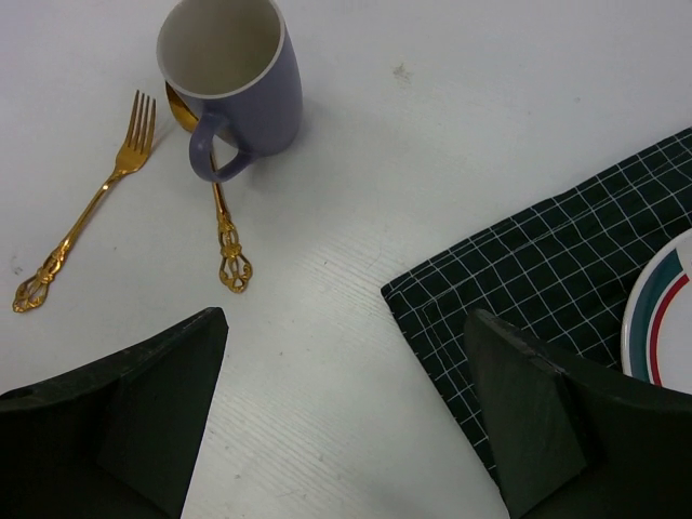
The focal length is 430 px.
Sliding the camera sideways to centre the lavender ceramic mug, which way should it move, left or right? -> left
Suppose the lavender ceramic mug was the goal and the gripper had been traveling to the right as the camera sees it. Has it stopped short or overshot? -> overshot
